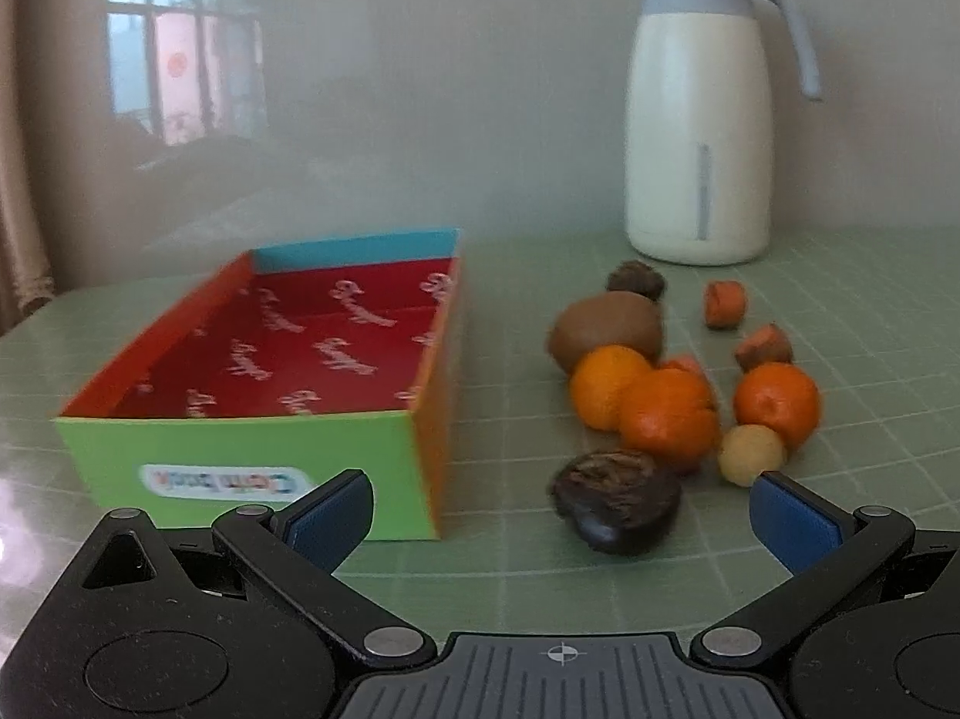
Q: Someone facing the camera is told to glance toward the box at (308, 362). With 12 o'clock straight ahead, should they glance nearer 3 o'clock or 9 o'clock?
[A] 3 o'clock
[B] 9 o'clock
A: [A] 3 o'clock
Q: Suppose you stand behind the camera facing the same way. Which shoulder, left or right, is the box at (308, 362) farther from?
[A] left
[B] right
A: [B] right
